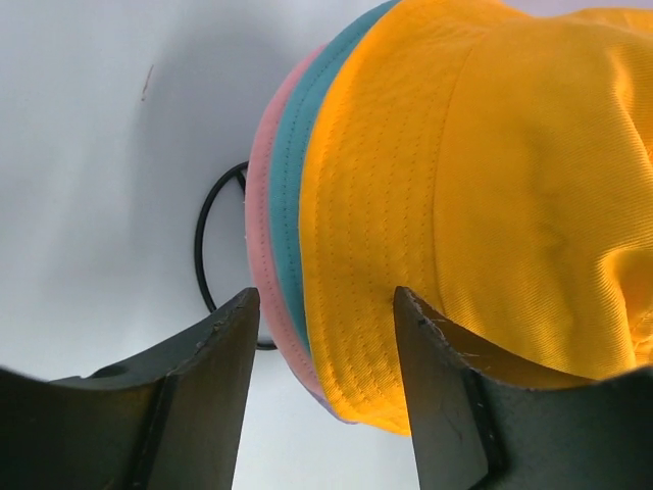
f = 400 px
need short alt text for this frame Gripper jaws at a stack of colorful hats
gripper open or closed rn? It's open, with a clear gap between the two jaws.
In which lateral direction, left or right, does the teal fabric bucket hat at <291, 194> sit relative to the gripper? left
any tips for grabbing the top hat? Pinch just its brim gently, since it's soft fabric and the hats under it could come along.
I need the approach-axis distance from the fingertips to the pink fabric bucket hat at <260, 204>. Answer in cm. 3 cm
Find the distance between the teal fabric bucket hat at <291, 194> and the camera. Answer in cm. 15 cm
